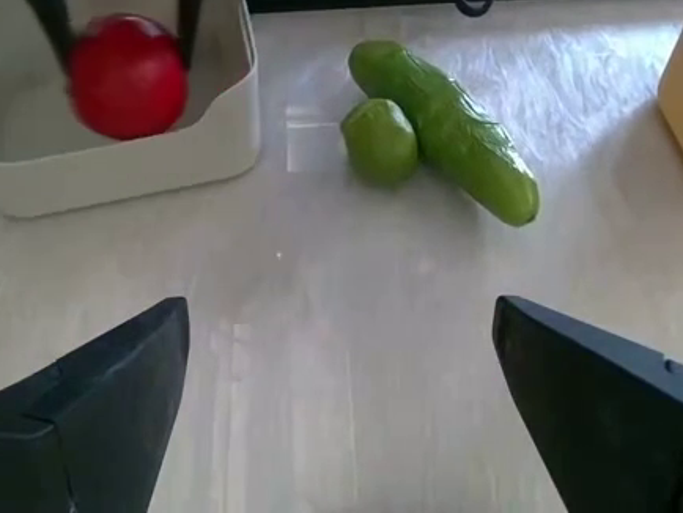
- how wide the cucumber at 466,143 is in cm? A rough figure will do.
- 4 cm
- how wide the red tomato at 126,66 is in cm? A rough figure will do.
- 6 cm
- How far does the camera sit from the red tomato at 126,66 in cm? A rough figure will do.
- 27 cm
